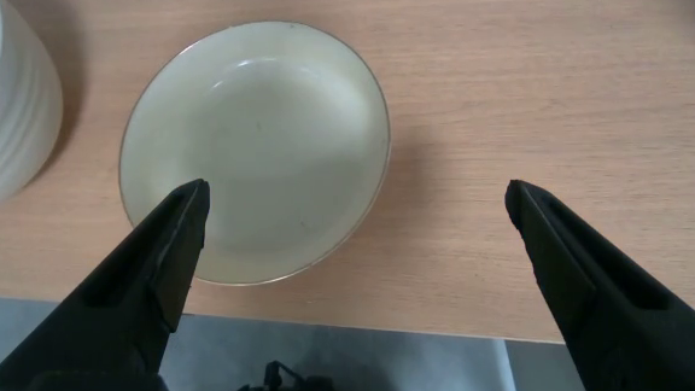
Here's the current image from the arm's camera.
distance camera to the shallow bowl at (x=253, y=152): 0.23 m.
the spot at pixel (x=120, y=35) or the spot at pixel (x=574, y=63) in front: The spot at pixel (x=574, y=63).
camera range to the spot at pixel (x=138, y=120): 0.23 m.
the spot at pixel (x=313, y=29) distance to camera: 0.23 m.
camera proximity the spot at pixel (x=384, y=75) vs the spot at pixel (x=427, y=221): The spot at pixel (x=427, y=221).
